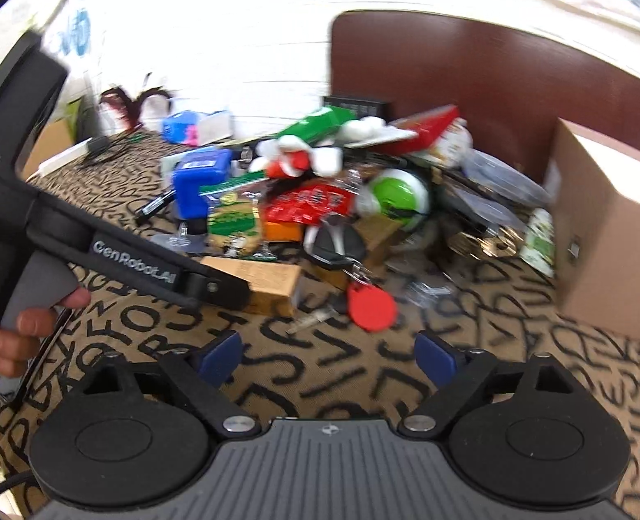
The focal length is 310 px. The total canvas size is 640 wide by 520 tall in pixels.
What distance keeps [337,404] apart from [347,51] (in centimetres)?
48.5

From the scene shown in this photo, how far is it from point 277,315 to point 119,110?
0.77 meters

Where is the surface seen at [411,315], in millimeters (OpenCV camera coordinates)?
(63, 38, 206)

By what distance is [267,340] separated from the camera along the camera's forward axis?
19.4 cm

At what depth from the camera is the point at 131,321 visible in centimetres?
20.3

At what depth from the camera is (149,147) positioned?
0.59m

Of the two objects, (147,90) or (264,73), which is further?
(147,90)

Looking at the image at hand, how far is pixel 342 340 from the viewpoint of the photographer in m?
0.19

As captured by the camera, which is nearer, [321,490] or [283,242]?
[321,490]

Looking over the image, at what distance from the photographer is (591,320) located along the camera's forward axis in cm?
17.9

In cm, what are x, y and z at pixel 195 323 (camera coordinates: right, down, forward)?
(-8.9, 4.5, 20.5)

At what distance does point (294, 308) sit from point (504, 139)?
38.0 centimetres

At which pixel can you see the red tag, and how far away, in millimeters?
(371, 302), 206 millimeters

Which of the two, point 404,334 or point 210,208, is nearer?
point 404,334

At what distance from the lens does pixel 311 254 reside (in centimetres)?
21.7

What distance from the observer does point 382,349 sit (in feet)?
0.60

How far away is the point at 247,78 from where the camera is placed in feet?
1.74

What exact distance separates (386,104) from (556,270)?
1.086 ft
